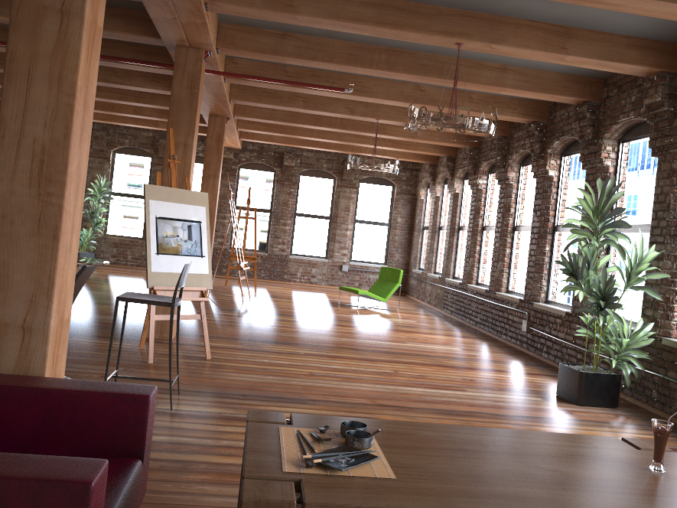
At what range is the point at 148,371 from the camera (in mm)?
5656

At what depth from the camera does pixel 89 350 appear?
6267mm

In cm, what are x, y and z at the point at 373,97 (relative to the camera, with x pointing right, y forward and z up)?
(46, 879, 204)

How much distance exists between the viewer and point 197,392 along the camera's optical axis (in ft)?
16.8

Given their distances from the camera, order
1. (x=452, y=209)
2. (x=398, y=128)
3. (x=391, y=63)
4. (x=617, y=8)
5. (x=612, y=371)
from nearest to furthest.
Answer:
(x=617, y=8) < (x=612, y=371) < (x=391, y=63) < (x=398, y=128) < (x=452, y=209)

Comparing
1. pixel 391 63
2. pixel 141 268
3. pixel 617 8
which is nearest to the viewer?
pixel 617 8

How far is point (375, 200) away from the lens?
16.9 m

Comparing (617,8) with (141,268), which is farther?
(141,268)

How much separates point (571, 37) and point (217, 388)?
14.2 feet

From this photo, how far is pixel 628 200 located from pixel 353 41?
3440 mm

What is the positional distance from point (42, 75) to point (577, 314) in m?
6.57

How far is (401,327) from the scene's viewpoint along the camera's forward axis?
10.4m

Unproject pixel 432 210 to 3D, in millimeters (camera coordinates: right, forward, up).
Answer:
(2097, 15035, 964)

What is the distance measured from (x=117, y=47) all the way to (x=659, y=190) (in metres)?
6.46

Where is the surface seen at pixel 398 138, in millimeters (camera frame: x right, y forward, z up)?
(1065, 12013, 2054)

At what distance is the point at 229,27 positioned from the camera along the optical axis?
7.12m

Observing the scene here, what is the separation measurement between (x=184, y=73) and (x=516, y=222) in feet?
18.6

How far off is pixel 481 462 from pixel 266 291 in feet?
38.7

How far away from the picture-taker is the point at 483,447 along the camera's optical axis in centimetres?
256

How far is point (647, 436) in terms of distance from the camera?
524 cm

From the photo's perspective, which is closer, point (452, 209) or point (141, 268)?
point (452, 209)

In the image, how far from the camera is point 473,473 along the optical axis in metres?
2.25

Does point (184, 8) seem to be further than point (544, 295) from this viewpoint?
No
